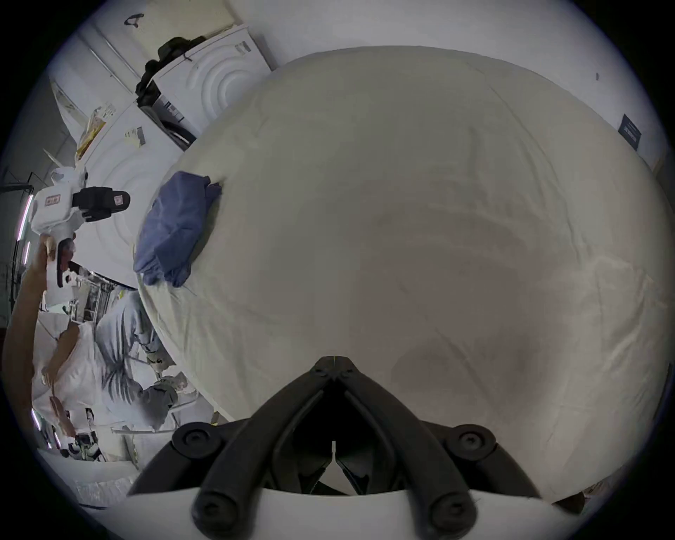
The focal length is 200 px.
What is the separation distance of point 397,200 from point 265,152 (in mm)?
211

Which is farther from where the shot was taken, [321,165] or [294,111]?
[294,111]

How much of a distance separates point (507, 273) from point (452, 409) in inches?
4.19

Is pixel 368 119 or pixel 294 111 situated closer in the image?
pixel 368 119

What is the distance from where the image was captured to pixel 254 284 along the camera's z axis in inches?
7.38

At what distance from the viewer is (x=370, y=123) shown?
0.665 ft

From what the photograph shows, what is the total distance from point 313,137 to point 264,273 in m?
0.184

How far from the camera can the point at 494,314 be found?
0.110m

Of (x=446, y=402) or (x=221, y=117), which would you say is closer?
(x=446, y=402)

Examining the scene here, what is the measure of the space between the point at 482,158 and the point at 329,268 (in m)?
0.187

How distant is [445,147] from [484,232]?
0.101 meters

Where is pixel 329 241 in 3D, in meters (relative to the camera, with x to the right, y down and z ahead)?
(-0.006, -0.024, 0.168)

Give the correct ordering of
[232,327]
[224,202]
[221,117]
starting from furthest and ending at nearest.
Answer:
[221,117] → [224,202] → [232,327]

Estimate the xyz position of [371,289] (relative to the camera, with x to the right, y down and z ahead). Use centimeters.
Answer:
(2.5, 1.4, 14.8)

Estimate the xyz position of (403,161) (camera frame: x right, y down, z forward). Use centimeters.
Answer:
(6.4, -10.6, 16.9)

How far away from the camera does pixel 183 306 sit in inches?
8.92

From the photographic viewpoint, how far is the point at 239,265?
0.201 m

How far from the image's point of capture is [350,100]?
240mm

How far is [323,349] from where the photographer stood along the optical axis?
0.149 meters

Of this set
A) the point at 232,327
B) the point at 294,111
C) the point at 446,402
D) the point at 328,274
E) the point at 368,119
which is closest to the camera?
the point at 446,402

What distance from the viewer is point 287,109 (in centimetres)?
29.2

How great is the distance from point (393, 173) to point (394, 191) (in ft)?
0.073

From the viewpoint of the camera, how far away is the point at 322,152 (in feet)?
0.678
